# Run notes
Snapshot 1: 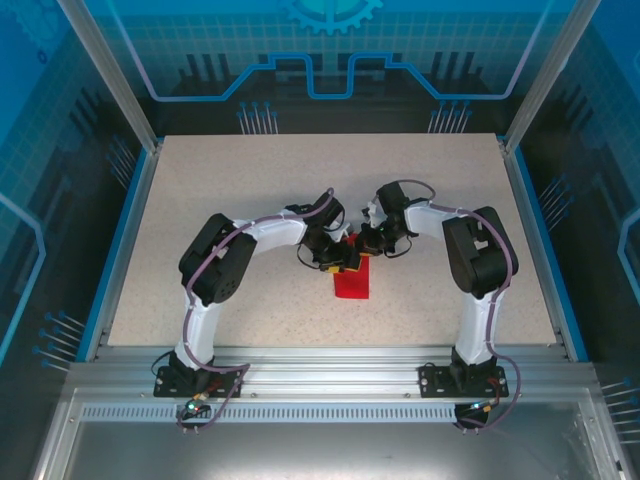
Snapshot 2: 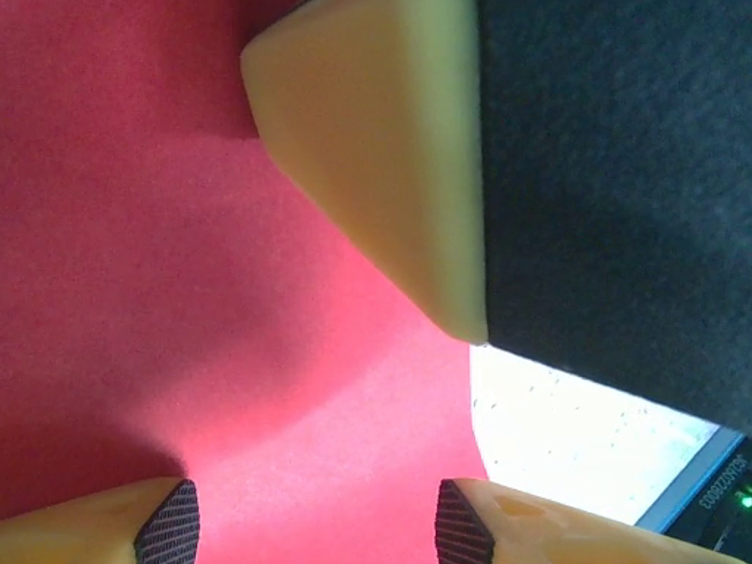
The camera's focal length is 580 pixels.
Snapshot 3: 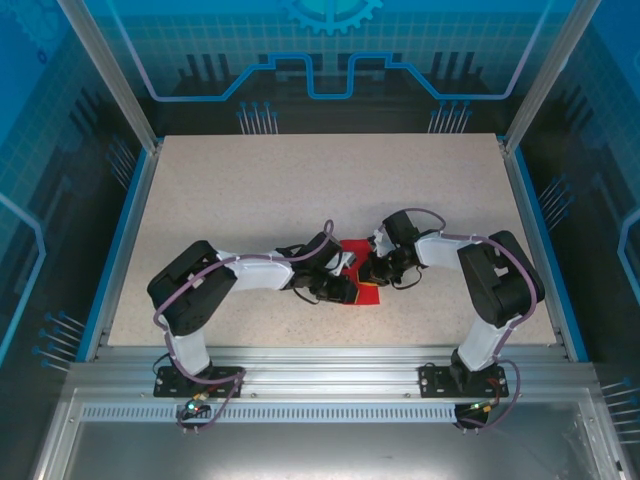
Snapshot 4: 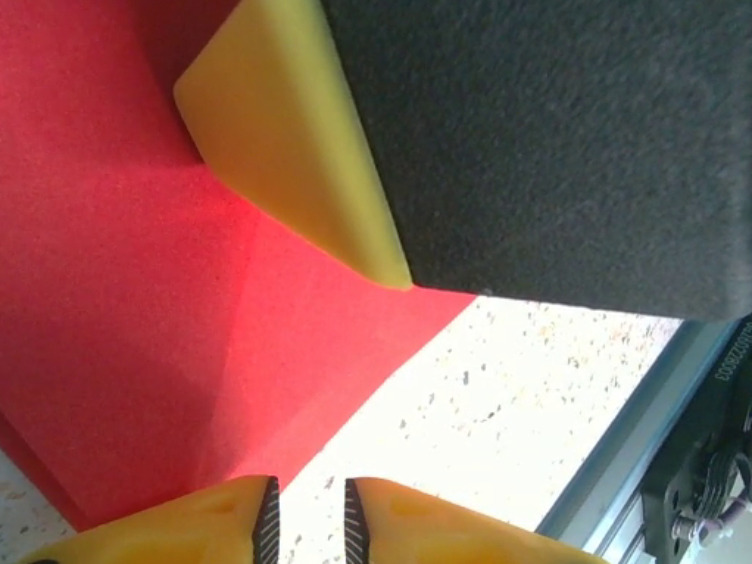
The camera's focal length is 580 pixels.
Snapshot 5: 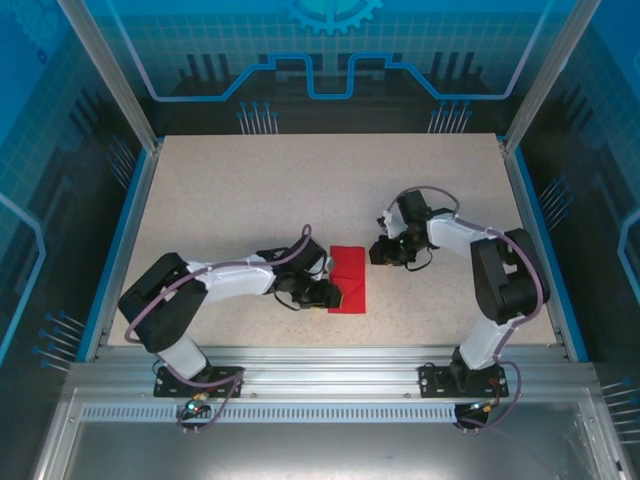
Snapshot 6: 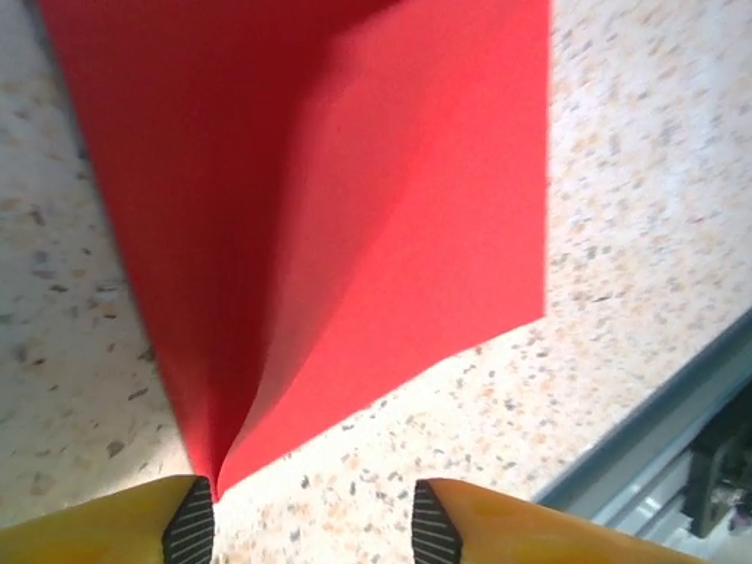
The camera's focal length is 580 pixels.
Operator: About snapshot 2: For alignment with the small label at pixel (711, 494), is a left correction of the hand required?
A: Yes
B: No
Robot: B
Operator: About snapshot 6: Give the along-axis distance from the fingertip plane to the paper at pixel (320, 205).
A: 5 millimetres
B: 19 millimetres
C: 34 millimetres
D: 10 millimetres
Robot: C
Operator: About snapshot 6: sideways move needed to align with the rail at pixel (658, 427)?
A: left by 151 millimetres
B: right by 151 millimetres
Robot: B
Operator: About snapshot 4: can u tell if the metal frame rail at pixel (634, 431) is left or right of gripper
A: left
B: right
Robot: B
